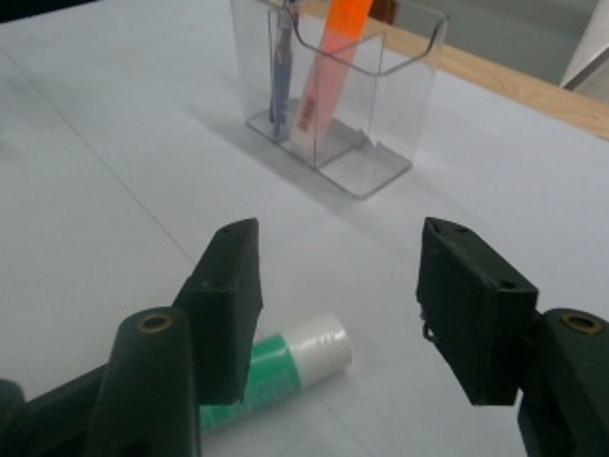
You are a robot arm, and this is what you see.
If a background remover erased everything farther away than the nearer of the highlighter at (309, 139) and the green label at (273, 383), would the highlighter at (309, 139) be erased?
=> yes
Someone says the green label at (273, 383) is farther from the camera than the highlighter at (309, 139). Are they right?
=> no
